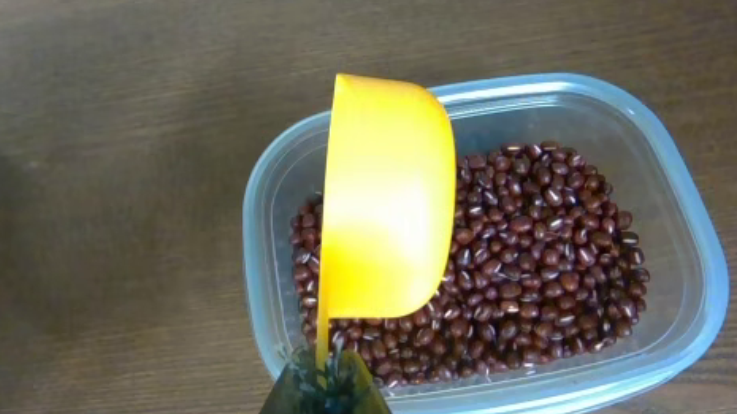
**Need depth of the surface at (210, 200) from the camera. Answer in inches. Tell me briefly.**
10.5 inches from the camera.

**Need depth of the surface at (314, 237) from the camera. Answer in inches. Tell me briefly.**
8.3 inches or so.

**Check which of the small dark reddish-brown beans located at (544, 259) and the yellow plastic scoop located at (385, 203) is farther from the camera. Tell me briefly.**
The small dark reddish-brown beans, I'd say.

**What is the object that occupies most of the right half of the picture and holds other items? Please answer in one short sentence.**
It is a clear plastic container with rounded corners.

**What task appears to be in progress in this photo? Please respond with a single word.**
Scooping

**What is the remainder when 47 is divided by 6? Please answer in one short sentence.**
The remainder is 5.

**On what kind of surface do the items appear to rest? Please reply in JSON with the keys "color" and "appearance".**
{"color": "brown", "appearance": "wood-grained"}

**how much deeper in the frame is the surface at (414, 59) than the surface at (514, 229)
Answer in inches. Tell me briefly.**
Around 3.3 inches deeper.

